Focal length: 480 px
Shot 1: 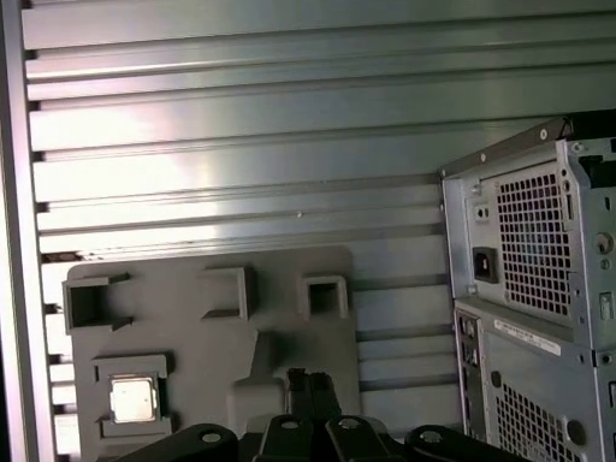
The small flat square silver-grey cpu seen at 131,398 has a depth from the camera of 13.6in.
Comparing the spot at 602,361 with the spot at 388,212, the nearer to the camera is the spot at 602,361.
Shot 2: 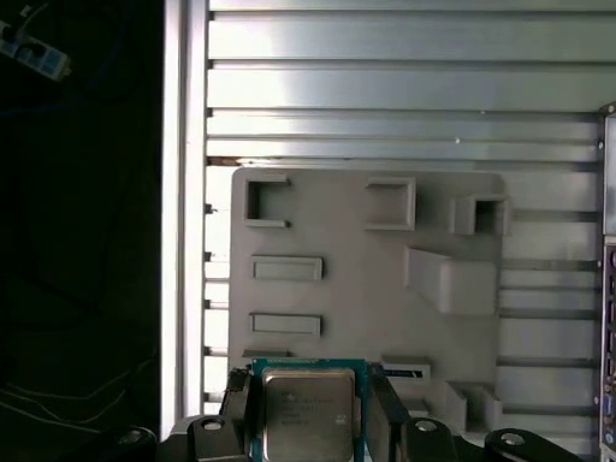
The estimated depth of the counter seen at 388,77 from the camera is 15.4in.
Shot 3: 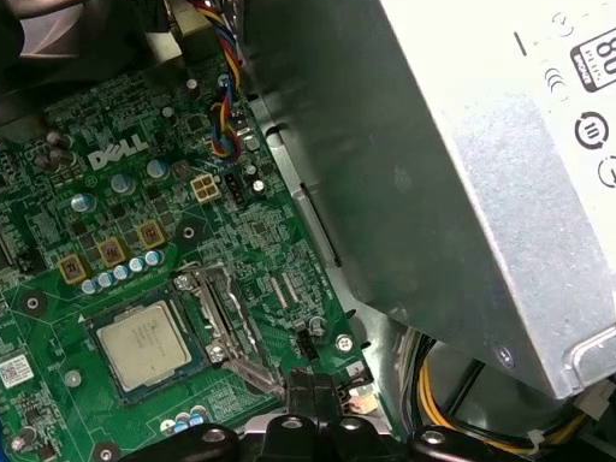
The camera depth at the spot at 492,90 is 3.3in.
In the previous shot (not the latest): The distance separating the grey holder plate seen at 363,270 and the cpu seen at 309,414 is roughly 9.4in.
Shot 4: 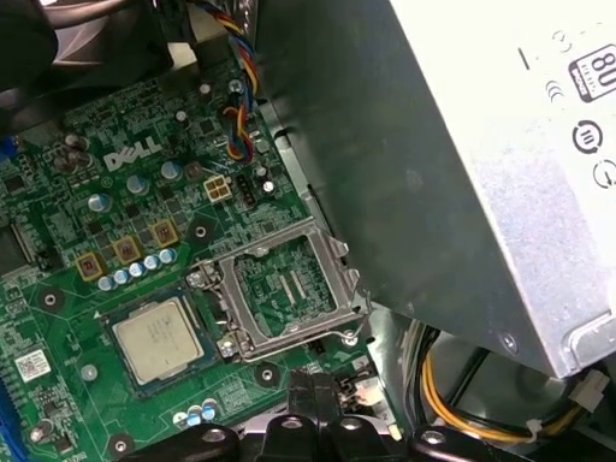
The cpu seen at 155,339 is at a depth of 8.4in.
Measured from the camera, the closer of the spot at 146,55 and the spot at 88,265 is the spot at 146,55.
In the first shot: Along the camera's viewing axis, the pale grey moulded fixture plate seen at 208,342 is 14.2in out.
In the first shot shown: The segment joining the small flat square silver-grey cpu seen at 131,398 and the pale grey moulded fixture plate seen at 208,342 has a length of 2.7in.
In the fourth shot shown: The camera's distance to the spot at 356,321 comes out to 9.4in.
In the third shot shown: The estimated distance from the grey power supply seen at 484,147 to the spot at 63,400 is 8.1in.
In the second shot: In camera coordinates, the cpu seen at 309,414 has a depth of 6.0in.
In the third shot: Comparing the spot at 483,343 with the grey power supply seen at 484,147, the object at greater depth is the spot at 483,343.
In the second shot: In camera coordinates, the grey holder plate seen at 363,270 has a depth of 15.2in.
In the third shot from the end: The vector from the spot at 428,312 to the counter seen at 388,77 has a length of 7.6in.
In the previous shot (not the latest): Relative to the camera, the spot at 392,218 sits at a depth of 5.0in.
